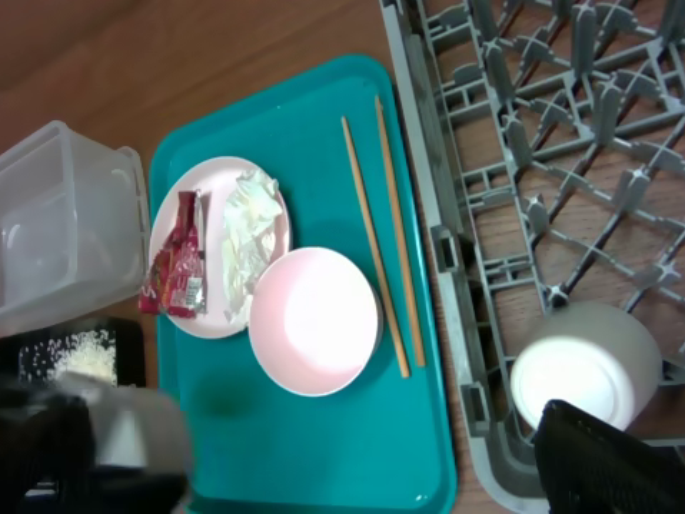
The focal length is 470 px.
Which way should the end effector shift to line up with the chopstick located at (351,148), left or right?
Right.
Which way is the small white cup located at (589,364) from the fingertips, left or right, and how far?
0.134 meters right.
What lateral correction lines the TCP up with the white napkin located at (252,205)?
0.060 meters left.
